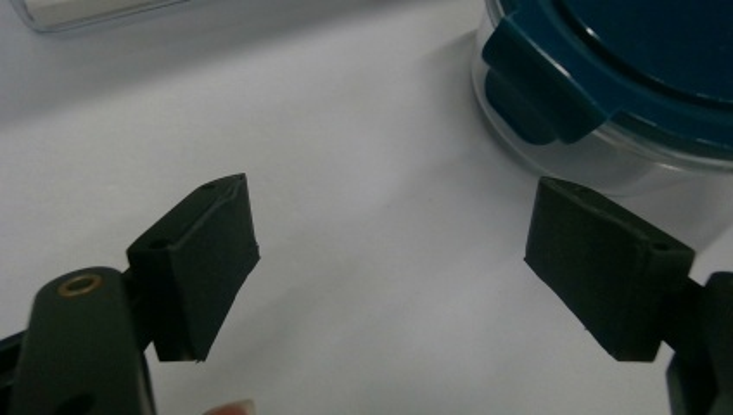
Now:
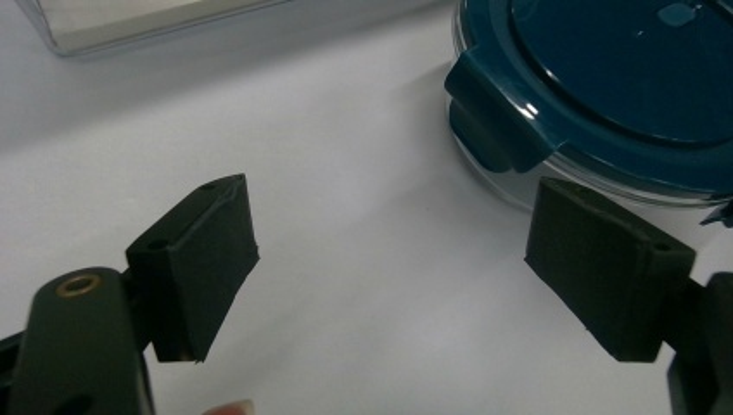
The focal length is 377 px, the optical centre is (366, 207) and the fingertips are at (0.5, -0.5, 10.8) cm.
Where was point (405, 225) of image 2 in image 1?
[423, 212]
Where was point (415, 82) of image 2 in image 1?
[439, 51]
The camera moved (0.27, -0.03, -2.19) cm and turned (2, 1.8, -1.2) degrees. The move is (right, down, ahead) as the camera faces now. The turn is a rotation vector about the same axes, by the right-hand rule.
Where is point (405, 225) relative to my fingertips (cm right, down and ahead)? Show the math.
Match in image 1: (423, 212)
Lens distortion: small
Corrected for the turn = (423, 212) rotated by (-2, -1.8, 1.2) degrees = (411, 226)
Disparity in x = 411 − 405 = 6 px, too small to triangulate
Depth by eye ≈ 18.1 cm
Right of the camera = (x − centre x) × depth ÷ focal length = (405 − 366) × 18.1 ÷ 377 = 1.9 cm
Down from the camera = (y − centre y) × depth ÷ focal length = (225 − 207) × 18.1 ÷ 377 = 0.9 cm
From the fingertips = (right, down, depth) − fingertips = (1.9, 0.9, 18.1) − (0.5, -0.5, 10.8) = (1.4, 1.4, 7.3) cm
Between the fingers? no
